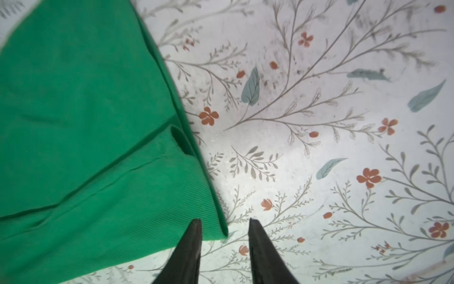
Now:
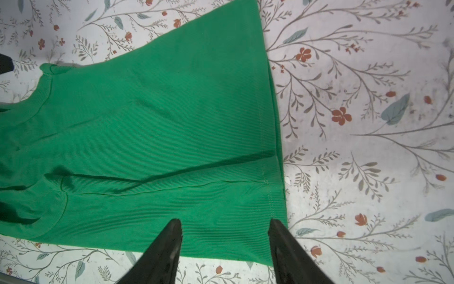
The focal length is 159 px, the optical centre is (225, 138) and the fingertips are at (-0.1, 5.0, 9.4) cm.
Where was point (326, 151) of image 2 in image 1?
[211, 156]
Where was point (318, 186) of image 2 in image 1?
[219, 192]
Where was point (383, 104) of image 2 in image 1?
[238, 87]
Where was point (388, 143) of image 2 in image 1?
[258, 123]
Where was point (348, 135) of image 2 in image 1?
[222, 131]
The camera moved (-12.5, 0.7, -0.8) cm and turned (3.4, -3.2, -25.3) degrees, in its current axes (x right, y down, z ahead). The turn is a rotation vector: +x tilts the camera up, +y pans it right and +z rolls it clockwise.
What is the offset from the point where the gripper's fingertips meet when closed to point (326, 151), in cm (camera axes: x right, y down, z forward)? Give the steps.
Same point in image 1: (211, 156)
Lens distortion: small
Corrected for the turn = (211, 156) rotated by (-3.4, 3.2, 25.3) degrees = (211, 159)
Disparity in x = 211 − 326 = -115 px
Pixels from centre = 211 − 225 = -14 px
Depth = (focal length × move right − pixels from centre × move ahead) ÷ disparity = (159 × (-12.5) − (-14) × (-0.8)) ÷ (-115) = (-1987.5 − 11.2) ÷ (-115) = -1998.7 ÷ (-115) = 17.4 cm
Right of the camera = (x − centre x) × depth ÷ focal length = (326 − 225) × 17.4 ÷ 159 = 11.1 cm
Down from the camera = (y − centre y) × depth ÷ focal length = (151 − 138) × 17.4 ÷ 159 = 1.4 cm
From the fingertips = (right, down, depth) − fingertips = (11.1, 1.4, 17.4) − (-0.1, 5.0, 9.4) = (11.2, -3.6, 8.0) cm
Between the fingers? no
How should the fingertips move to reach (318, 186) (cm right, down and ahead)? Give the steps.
Same point in image 1: (219, 192)
Lens distortion: small
Corrected for the turn = (219, 192) rotated by (-3.4, 3.2, 25.3) degrees = (203, 196)
Disparity in x = 203 − 318 = -115 px
Pixels from centre = 203 − 225 = -22 px
Depth = (focal length × move right − pixels from centre × move ahead) ÷ disparity = (159 × (-12.5) − (-22) × (-0.8)) ÷ (-115) = (-1987.5 − 17.6) ÷ (-115) = -2005.1 ÷ (-115) = 17.4 cm
Right of the camera ≈ 10.1 cm
Down from the camera ≈ 5.0 cm
From the fingertips = (right, down, depth) − fingertips = (10.1, 5.0, 17.4) − (-0.1, 5.0, 9.4) = (10.2, 0.0, 8.0) cm
Between the fingers? no
